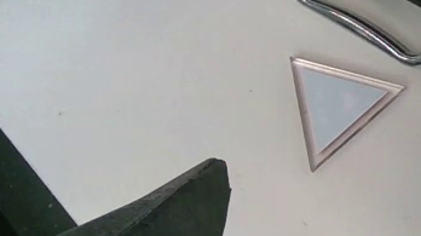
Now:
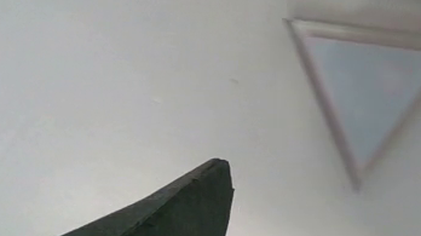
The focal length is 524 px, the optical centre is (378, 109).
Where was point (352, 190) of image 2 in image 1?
[310, 172]
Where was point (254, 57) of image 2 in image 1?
[266, 77]
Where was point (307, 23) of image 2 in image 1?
[304, 61]
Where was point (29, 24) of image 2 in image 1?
[135, 39]
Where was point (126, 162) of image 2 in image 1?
[168, 130]
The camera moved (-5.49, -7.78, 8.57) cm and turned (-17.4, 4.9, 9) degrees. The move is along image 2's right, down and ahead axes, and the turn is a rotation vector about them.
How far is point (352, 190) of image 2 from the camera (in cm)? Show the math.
Match in image 1: (310, 172)
Lens distortion: small
Without the rotation = (310, 172) rotated by (17.4, -4.9, -9) degrees = (261, 26)
Shift in y = 26 - 190 = -164 px
Pixels from centre = 26 - 109 = -83 px
Depth = (focal length × move down - pixels from centre × move ahead) / shift = (524 × (-7.78) - (-83) × 8.57) / (-164) = (-4076.72 - (-711.31)) / (-164) = -3365.41 / (-164) = 20.5 cm
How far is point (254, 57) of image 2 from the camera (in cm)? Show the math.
Match in image 1: (266, 77)
Lens distortion: small
Without the rotation = (266, 77) rotated by (17.4, -4.9, -9) degrees = (192, -69)
Shift in y = -69 - 57 = -126 px
Pixels from centre = -69 - 109 = -178 px
Depth = (focal length × move down - pixels from centre × move ahead) / shift = (524 × (-7.78) - (-178) × 8.57) / (-126) = (-4076.72 - (-1525.46)) / (-126) = -2551.26 / (-126) = 20.2 cm
